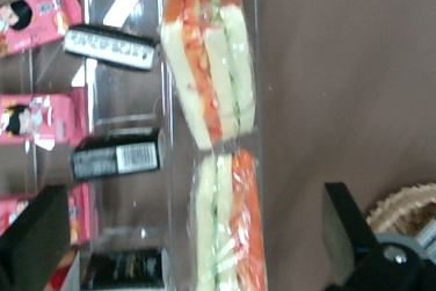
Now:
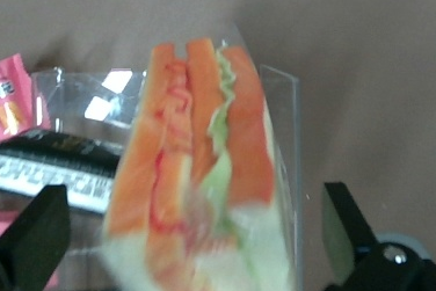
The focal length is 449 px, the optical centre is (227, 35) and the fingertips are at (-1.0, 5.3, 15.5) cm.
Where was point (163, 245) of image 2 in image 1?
[189, 30]
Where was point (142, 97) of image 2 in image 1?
out of view
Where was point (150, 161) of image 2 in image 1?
[181, 0]
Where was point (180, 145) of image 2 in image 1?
out of view
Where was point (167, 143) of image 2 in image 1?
out of view
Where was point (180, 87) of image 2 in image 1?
out of view
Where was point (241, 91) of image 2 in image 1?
out of view
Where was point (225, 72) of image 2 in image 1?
out of view
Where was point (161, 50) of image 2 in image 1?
out of view
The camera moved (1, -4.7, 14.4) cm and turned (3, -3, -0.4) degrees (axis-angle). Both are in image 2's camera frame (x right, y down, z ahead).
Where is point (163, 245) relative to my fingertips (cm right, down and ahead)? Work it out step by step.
Match in image 1: (189, 30)
Lens distortion: small
Corrected for the turn = (189, 30) rotated by (-3, 3, 0.4) degrees = (213, 53)
Shift in y = 53 - 245 = -192 px
Pixels from centre = 53 - 35 = 18 px
Depth = (focal length * move down - pixels from centre * move ahead) / shift = (449 * (-4.7) - 18 * 14.4) / (-192) = (-2110.3 - 259.2) / (-192) = -2369.5 / (-192) = 12.3 cm
Right of the camera = (x - centre x) * depth / focal length = (163 - 227) * 12.3 / 449 = -1.8 cm
Down from the camera = (y - centre y) * depth / focal length = (245 - 35) * 12.3 / 449 = 5.8 cm
From the fingertips = (right, down, depth) - fingertips = (-1.8, 5.8, 12.3) - (-1.0, 5.3, 15.5) = (-0.8, 0.5, -3.2) cm
Between the fingers? maybe
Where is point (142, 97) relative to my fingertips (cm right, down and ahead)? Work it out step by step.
Match in image 1: out of view, so can't triangulate
Depth ≈ 17.8 cm
Right of the camera = (x - centre x) * depth / focal length = (142 - 227) * 17.8 / 449 = -3.4 cm
Down from the camera = (y - centre y) * depth / focal length = (97 - 35) * 17.8 / 449 = 2.5 cm
From the fingertips = (right, down, depth) - fingertips = (-3.4, 2.5, 17.8) - (-1.0, 5.3, 15.5) = (-2.4, -2.8, 2.3) cm
Between the fingers? no
